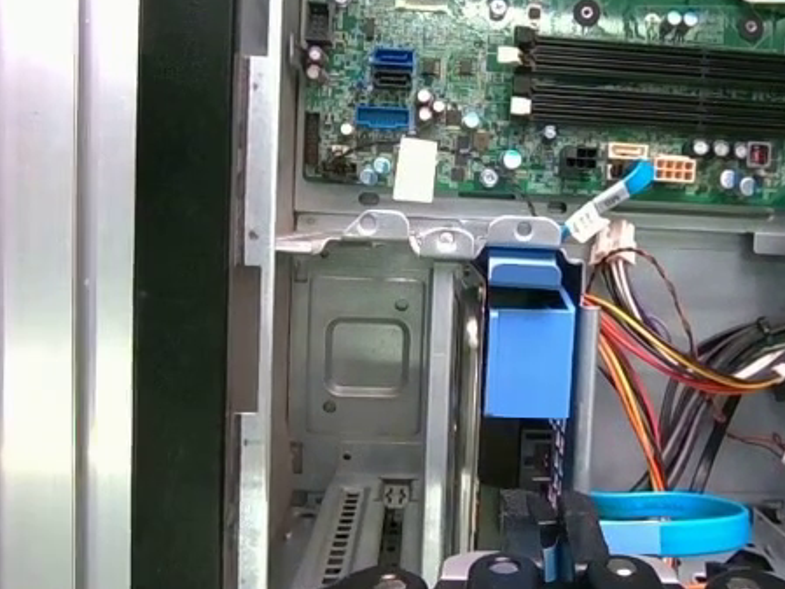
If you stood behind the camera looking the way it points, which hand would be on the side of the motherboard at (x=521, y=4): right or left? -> Right
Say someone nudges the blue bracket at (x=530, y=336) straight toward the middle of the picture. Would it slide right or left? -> Left
